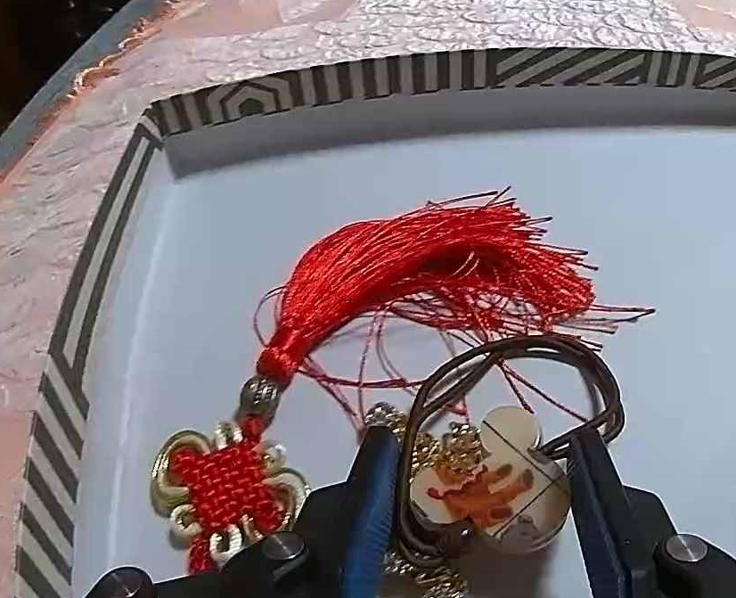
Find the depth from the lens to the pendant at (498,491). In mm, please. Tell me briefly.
Roughly 116 millimetres.
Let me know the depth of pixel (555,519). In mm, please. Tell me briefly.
It's roughly 111 millimetres from the lens.
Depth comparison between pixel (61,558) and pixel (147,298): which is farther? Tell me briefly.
I'd go with pixel (147,298).
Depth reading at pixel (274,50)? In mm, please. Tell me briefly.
Looks like 308 millimetres.
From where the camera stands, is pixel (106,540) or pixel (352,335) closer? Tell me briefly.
That's pixel (106,540).
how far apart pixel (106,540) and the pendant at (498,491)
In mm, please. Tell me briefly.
Best guess: 109 millimetres.
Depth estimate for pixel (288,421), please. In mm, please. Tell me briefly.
Its depth is about 152 millimetres.
